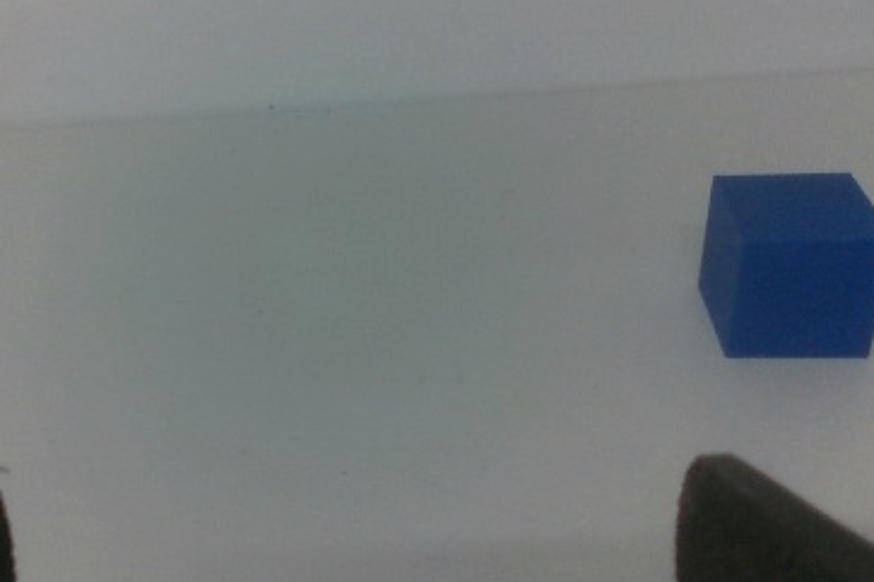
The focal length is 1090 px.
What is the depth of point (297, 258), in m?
0.497
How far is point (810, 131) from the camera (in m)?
0.560
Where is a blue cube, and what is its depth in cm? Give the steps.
Pixel: (790, 263)
Edges: (796, 174), (796, 357)
Span in pixels = 357 - 174 = 183 px
True span ≈ 6.9 cm
Distance = focal length * true span / span in pixels = 1090 * 6.9 / 183 = 41.1 cm
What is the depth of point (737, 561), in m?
0.101
